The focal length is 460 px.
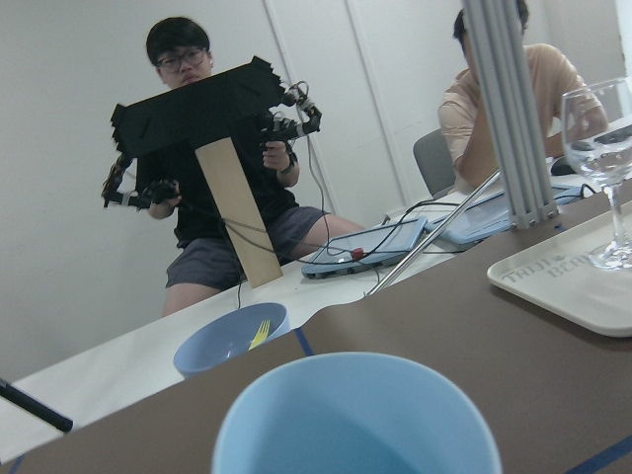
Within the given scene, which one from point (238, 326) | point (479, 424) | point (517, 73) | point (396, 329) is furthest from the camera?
point (238, 326)

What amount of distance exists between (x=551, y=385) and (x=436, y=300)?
23.0 cm

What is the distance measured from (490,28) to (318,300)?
2.040 ft

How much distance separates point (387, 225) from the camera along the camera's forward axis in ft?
4.145

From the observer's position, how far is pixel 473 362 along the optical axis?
462 millimetres

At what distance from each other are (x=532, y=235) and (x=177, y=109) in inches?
35.40

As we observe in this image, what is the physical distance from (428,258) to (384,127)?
174.5 centimetres

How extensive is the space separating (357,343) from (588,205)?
39.0 cm

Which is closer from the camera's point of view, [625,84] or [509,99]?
[625,84]

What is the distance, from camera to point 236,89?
117.9cm

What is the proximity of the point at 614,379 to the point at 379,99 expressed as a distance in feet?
7.657

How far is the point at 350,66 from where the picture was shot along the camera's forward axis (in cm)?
246.4

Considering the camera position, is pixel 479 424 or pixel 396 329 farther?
pixel 396 329

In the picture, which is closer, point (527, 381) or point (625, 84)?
point (527, 381)

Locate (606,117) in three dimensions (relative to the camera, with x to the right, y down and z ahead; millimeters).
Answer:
(293, -124, 462)

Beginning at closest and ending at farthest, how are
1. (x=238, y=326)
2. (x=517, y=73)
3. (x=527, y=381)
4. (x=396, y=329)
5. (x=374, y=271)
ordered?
(x=527, y=381)
(x=396, y=329)
(x=517, y=73)
(x=238, y=326)
(x=374, y=271)

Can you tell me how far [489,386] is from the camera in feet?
1.383

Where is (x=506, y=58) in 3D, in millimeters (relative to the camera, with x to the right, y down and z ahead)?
(258, -247, 625)

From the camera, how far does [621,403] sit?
0.343 m

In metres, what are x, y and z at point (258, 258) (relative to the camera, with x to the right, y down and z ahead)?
(-0.161, 0.051, 1.266)

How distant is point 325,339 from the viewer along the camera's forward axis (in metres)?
0.652

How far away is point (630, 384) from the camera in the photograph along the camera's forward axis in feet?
1.163

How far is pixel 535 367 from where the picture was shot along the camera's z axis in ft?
1.366
